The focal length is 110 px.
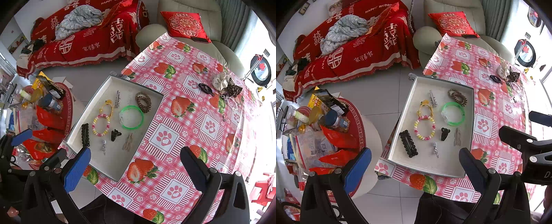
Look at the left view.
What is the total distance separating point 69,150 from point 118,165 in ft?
0.610

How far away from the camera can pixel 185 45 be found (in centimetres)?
45.1

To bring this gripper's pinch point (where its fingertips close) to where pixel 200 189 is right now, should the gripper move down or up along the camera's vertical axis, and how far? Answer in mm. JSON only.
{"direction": "down", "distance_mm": 19}

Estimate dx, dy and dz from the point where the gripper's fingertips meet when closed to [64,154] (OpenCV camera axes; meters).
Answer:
(-0.104, 0.017, -0.006)

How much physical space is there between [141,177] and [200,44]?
3.246 feet

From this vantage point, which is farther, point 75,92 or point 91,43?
point 75,92

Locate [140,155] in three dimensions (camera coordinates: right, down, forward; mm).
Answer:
(17, 110, 296)

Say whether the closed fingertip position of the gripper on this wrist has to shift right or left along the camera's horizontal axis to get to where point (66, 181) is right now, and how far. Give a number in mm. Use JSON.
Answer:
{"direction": "left", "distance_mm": 53}

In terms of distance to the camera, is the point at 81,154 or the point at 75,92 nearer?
the point at 81,154

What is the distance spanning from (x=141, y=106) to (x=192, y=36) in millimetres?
888

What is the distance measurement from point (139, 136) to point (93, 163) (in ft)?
0.543

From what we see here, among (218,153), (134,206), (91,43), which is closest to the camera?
(134,206)

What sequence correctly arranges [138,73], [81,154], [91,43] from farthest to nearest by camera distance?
[91,43] → [138,73] → [81,154]

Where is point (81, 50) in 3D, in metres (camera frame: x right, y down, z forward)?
(-0.608, -0.764, 0.909)

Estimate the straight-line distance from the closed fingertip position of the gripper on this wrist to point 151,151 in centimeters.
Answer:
18.5

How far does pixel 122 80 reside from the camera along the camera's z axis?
14.07 inches

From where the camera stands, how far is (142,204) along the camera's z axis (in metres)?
0.242

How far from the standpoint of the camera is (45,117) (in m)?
0.428

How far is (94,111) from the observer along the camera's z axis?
1.155 feet

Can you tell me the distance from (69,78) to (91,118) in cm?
121.4

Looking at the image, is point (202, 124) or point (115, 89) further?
point (115, 89)

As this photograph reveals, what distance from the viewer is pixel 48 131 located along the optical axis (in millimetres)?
388

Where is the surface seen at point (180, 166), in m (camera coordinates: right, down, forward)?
(0.134, 0.145, 0.273)

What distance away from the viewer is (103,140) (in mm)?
308

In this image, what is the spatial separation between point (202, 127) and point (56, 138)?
689 mm

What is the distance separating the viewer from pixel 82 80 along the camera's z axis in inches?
43.83

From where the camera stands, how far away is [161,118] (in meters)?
0.329
